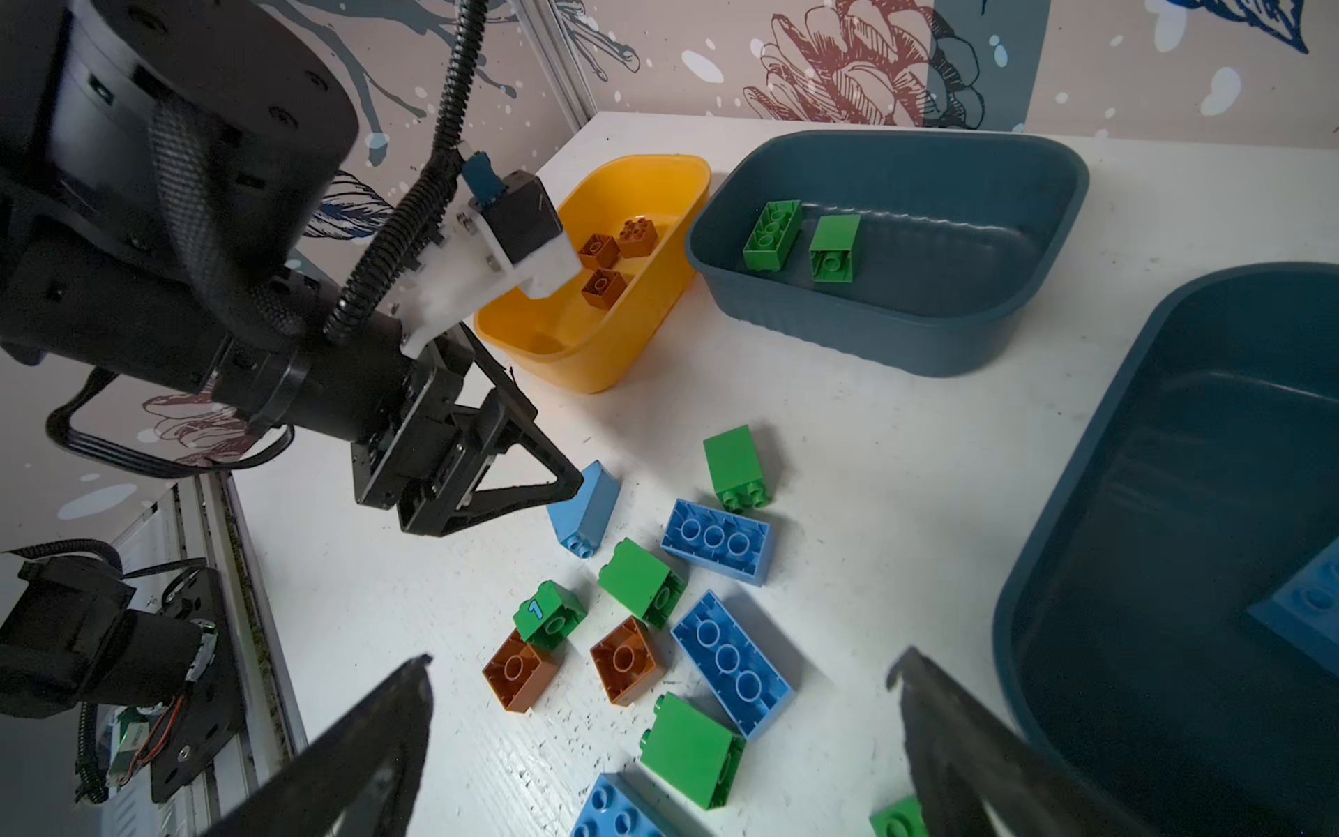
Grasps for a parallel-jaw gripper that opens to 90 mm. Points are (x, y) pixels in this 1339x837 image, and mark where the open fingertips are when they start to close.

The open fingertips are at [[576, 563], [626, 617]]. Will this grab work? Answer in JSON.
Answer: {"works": false, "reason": "misses"}

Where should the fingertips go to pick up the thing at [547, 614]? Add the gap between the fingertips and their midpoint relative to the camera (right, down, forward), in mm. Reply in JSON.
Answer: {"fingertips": [[487, 692], [587, 583]], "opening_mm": 87, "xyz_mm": [-85, 140, 310]}

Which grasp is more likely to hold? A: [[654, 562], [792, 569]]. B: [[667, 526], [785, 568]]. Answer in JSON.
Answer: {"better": "B", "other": "blocked"}

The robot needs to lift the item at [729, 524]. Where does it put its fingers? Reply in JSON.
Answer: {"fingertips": [[686, 495], [777, 596]]}

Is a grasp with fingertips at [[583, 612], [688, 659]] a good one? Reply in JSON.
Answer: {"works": false, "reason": "slips"}

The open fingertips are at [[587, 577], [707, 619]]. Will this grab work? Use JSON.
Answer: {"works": true}

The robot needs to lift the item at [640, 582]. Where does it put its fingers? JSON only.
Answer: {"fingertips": [[621, 626], [668, 548]]}

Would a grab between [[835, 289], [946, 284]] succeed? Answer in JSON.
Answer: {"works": false, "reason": "slips"}

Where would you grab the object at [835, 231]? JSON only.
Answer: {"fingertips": [[806, 260], [874, 264]]}

